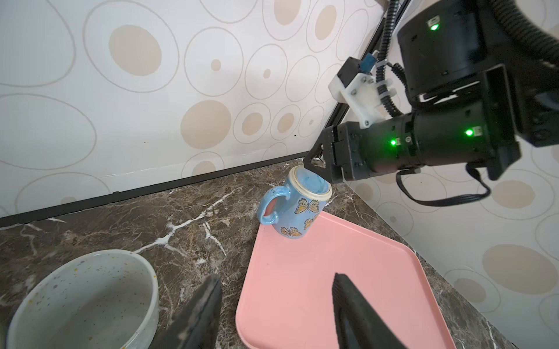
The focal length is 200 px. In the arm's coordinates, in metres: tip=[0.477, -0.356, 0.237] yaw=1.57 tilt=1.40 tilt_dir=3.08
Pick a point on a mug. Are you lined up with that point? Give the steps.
Mug: pixel (297, 208)
Going straight down, the gripper lands: below the picture
Offset right in the picture ≈ 0.087 m
Offset up in the picture ≈ 0.191 m
Picture right, in the arm's axes = (cos(yaw), sin(yaw)) = (cos(1.57), sin(1.57)) = (0.001, 1.000)
Picture up, in the arm's axes = (-sin(yaw), cos(yaw)) = (-1.000, 0.001)
Move = offset right × picture right + offset up × picture up = 0.087 × (0.001, 1.000) + 0.191 × (-1.000, 0.001) = (-0.191, 0.087) m
Goal = tip + move = (0.477, -0.356) + (-0.191, 0.087) = (0.286, -0.269) m
Distance to move = √((-0.191)² + 0.087²) = 0.210 m
Lined up (within 0.02 m)? 0.210 ≥ 0.02, so no
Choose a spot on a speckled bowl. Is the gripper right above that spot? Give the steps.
Speckled bowl: pixel (84, 299)
Going straight down, the gripper lands: below the picture
Offset right in the picture ≈ -0.146 m
Offset up in the picture ≈ 0.046 m
Picture right, in the arm's axes = (cos(yaw), sin(yaw)) = (cos(1.57), sin(1.57)) = (0.001, 1.000)
Picture up, in the arm's axes = (-sin(yaw), cos(yaw)) = (-1.000, 0.001)
Move = offset right × picture right + offset up × picture up = -0.146 × (0.001, 1.000) + 0.046 × (-1.000, 0.001) = (-0.046, -0.146) m
Goal = tip + move = (0.477, -0.356) + (-0.046, -0.146) = (0.431, -0.502) m
Distance to move = √((-0.046)² + (-0.146)²) = 0.153 m
Lined up (within 0.02 m)? 0.153 ≥ 0.02, so no
